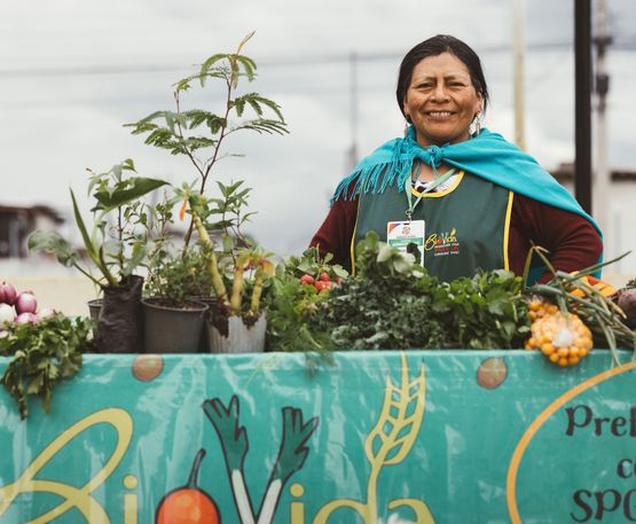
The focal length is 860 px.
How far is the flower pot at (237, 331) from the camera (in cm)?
194.8
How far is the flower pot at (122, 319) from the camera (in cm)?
194.7
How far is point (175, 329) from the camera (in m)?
1.947
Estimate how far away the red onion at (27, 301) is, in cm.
248.6
